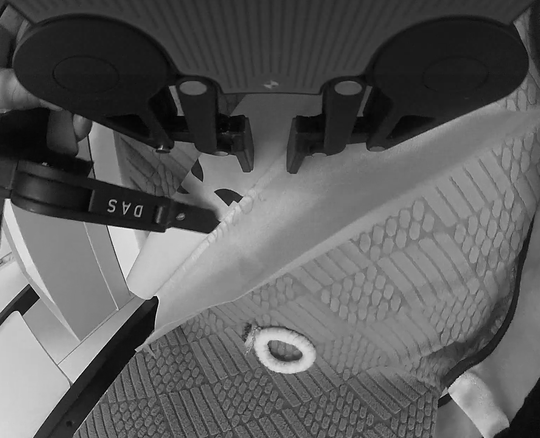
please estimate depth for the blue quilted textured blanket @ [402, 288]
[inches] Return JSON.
{"answer_in": 8}

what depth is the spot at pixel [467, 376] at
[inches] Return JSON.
{"answer_in": 6}

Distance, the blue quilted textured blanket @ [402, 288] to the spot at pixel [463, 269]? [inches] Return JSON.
{"answer_in": 2}

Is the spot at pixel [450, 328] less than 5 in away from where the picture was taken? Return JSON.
{"answer": false}

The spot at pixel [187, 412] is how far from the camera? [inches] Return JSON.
{"answer_in": 10}

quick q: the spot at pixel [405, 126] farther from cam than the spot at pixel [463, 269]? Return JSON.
{"answer": false}

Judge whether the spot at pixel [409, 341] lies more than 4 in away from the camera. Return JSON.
{"answer": true}

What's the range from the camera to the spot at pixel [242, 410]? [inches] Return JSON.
{"answer_in": 10}

